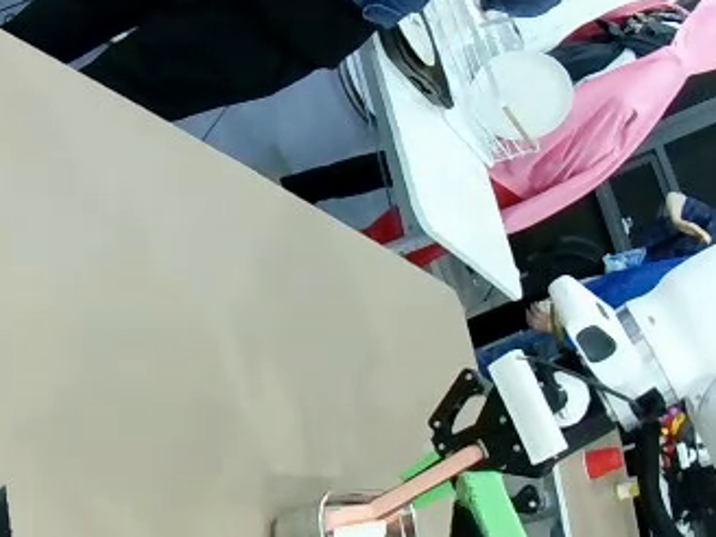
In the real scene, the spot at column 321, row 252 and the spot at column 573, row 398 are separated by 41.6 cm, point to point.
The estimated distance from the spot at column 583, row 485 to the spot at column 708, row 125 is 331.2 cm.
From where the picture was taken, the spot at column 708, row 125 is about 468.5 cm away.
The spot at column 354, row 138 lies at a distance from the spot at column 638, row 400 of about 302.4 cm.
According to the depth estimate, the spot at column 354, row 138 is 351.0 cm from the camera.
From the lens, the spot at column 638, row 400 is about 57.1 cm away.
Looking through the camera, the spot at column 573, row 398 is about 55.1 cm away.
